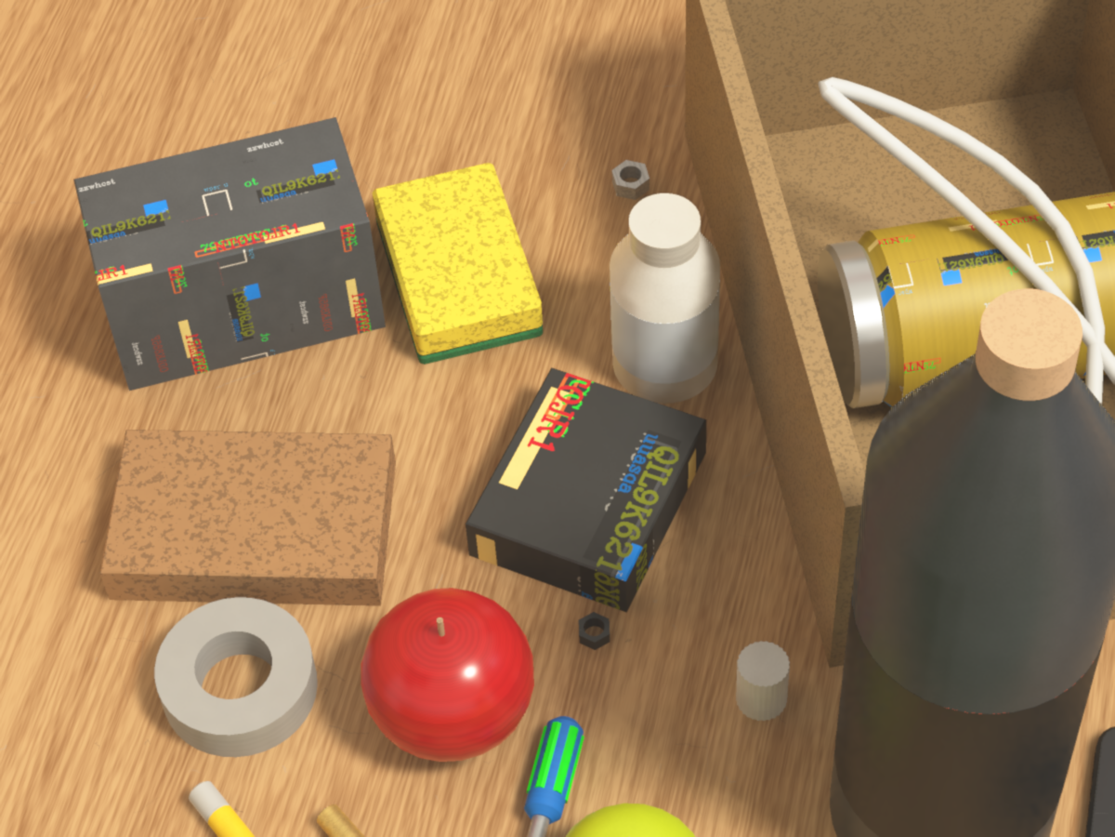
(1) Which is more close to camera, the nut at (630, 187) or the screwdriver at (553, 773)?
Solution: The screwdriver.
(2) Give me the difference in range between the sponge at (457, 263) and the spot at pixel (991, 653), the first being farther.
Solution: Roughly 0.323 m.
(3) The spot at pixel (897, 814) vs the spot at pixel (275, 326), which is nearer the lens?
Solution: The spot at pixel (897, 814).
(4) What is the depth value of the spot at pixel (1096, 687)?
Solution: Roughly 1.025 m.
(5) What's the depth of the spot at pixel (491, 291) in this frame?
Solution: Roughly 1.126 m.
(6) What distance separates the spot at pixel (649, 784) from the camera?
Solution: Roughly 1.007 m.
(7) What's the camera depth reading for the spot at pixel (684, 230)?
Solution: Roughly 1.047 m.
